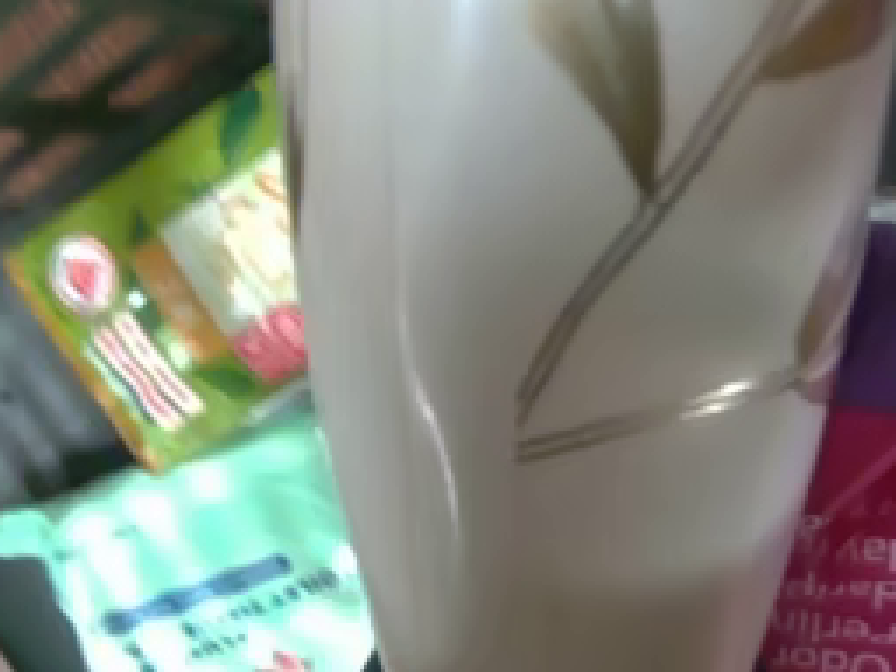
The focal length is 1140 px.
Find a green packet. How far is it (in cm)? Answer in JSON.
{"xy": [152, 274], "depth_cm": 21.5}
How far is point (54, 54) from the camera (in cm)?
19.0
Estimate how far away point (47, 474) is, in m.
0.278
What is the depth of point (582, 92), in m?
0.056
